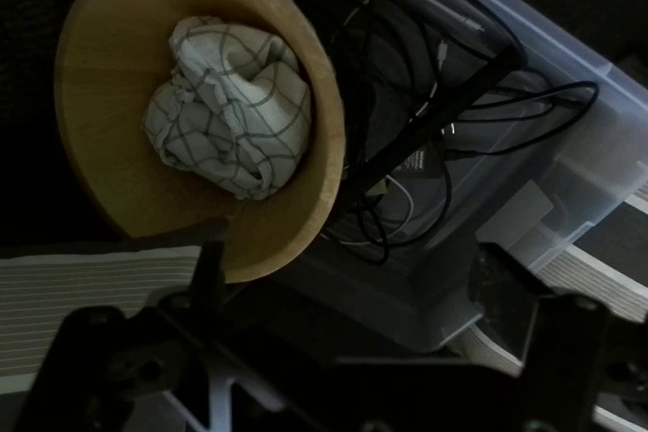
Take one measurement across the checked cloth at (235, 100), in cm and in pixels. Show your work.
Actual size ≈ 16.6 cm
Edge pixels: (209, 181), (258, 29)
Size in pixels = √((258 − 209)² + (181 − 29)²) = 160 px
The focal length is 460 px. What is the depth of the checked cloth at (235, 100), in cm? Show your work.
Distance from the camera = focal length × actual size ÷ size in pixels = 460 × 16.6 ÷ 160 = 47.7 cm
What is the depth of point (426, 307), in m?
0.656
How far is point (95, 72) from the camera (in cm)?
47.3
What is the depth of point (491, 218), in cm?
61.3
